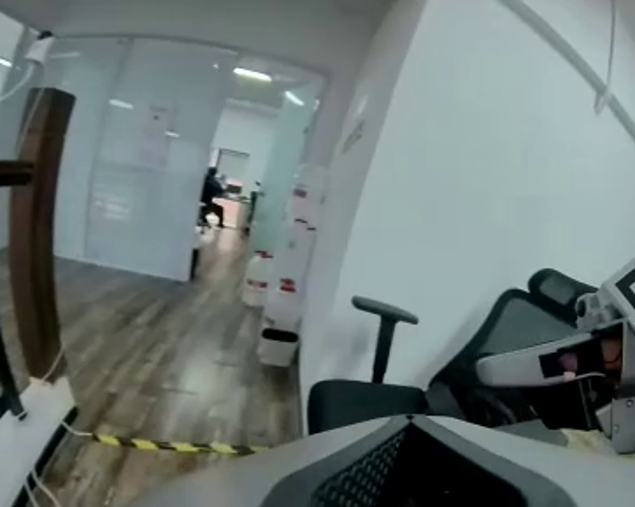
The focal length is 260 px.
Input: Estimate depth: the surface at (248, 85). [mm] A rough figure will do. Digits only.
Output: 3017
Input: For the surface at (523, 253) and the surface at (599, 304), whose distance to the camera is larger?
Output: surface at (523, 253)
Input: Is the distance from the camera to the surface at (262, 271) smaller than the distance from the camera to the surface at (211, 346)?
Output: No
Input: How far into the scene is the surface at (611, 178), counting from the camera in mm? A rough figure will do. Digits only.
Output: 893
